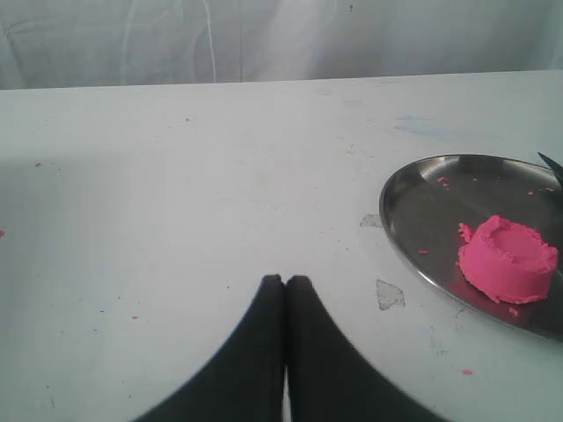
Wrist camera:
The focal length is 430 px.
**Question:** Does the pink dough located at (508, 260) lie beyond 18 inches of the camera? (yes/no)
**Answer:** No

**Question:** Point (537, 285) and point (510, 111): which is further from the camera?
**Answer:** Point (510, 111)

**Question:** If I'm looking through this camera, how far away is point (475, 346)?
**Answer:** 12.0 inches

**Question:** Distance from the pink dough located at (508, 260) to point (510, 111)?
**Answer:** 17.3 inches

